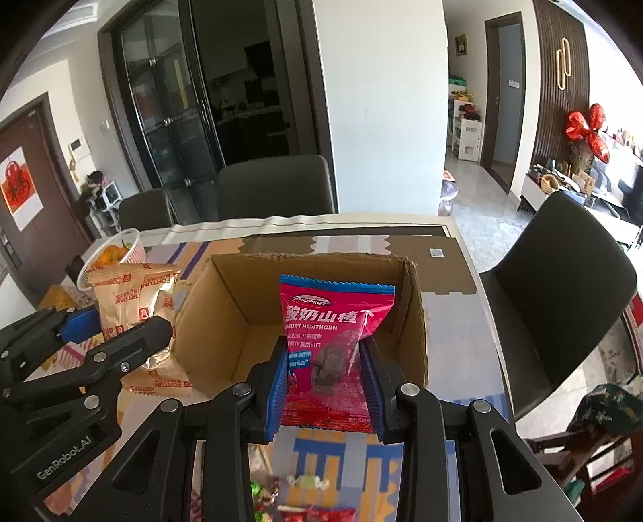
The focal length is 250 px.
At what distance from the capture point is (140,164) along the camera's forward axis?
140.7 centimetres

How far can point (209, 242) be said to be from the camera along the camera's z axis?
23.18 inches

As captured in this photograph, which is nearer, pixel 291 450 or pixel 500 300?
pixel 291 450

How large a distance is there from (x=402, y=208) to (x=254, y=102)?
116.72 inches

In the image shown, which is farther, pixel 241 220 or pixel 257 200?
pixel 257 200

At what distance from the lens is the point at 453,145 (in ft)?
9.474

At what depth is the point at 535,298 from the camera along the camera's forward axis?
0.491 meters

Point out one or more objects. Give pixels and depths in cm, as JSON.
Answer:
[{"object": "pink yogurt hawthorn packet", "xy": [333, 345], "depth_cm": 10.7}]

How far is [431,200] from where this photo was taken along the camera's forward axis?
130.5 cm

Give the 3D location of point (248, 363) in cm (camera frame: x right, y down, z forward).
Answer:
(-11.2, 12.6, 33.4)

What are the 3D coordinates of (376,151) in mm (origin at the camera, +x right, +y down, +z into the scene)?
(266, -649, 1151)

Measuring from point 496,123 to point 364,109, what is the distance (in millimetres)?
2609

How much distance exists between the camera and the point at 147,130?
1.244 m

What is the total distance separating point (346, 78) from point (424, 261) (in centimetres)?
100.7

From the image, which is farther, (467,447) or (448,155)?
(448,155)

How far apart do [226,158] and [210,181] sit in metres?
0.223

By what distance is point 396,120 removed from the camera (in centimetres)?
101.3

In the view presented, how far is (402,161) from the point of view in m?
1.168
